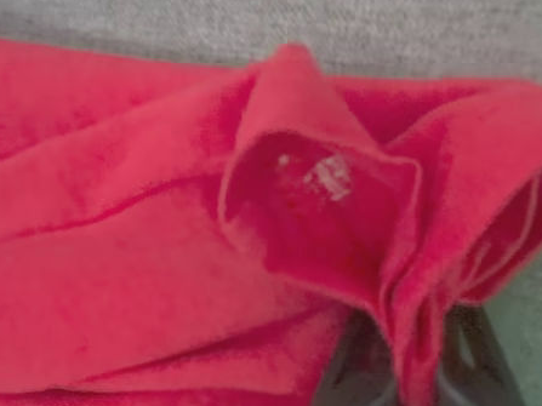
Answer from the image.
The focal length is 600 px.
the surface at (x=286, y=11) z-depth - 0.102 metres.
more remote of the surface at (x=424, y=5) and the surface at (x=97, y=67) - The surface at (x=97, y=67).
the surface at (x=455, y=72) depth estimate - 0.088 metres.
the surface at (x=63, y=0) z-depth - 0.125 metres.
the surface at (x=167, y=61) to the surface at (x=455, y=72) straight line - 0.053 metres.
measured depth of the surface at (x=307, y=21) - 0.100 metres.
est. distance the surface at (x=307, y=21) to the surface at (x=97, y=67) - 0.040 metres.
the surface at (x=167, y=61) depth - 0.113 metres.
